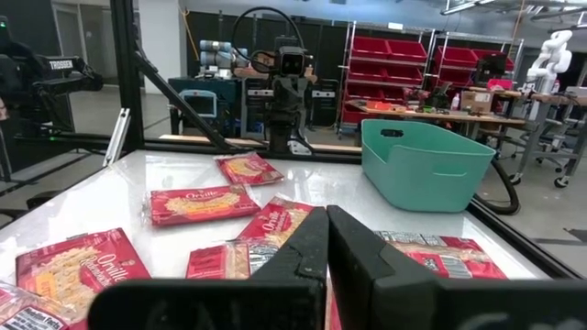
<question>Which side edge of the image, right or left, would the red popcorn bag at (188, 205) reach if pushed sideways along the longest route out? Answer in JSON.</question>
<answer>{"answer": "right"}</answer>
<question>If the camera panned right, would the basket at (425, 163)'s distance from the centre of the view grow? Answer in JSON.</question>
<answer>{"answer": "no"}</answer>
